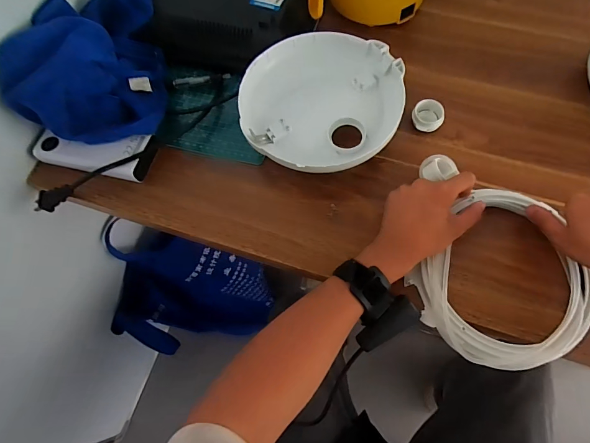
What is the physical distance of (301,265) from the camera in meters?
0.429

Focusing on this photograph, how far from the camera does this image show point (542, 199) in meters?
0.415

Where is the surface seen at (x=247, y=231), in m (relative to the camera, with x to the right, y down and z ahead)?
(-0.057, 0.013, 0.458)

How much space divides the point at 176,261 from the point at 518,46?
83.1 centimetres

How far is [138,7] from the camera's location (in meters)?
0.535

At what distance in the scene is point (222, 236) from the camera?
45.6cm

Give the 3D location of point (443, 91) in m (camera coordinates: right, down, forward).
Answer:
(0.217, -0.190, 0.501)

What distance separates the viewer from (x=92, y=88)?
48.0cm

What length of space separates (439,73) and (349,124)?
180 mm

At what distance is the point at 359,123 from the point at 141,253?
0.610 metres

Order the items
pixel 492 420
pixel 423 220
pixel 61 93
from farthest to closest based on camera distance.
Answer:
pixel 492 420
pixel 61 93
pixel 423 220

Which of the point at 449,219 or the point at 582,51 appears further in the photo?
the point at 582,51

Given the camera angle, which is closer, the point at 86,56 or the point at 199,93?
the point at 86,56

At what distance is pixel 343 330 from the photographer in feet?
1.131

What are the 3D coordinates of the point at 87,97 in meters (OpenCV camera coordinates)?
(-0.254, -0.154, 0.479)

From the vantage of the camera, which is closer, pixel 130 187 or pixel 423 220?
pixel 423 220

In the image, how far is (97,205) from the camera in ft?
1.664

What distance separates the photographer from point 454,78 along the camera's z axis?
0.508m

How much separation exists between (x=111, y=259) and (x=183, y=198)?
372 mm

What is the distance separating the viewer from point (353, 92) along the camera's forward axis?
472 mm

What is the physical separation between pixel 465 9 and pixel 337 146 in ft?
1.176

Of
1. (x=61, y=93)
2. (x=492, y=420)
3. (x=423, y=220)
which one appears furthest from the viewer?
(x=492, y=420)

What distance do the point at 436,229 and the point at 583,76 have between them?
352mm
